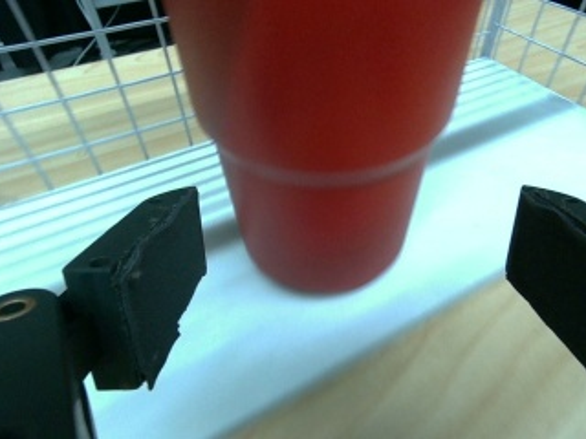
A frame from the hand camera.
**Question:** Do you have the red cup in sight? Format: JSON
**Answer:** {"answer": true}

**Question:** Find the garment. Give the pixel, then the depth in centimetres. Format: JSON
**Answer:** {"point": null, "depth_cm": null}

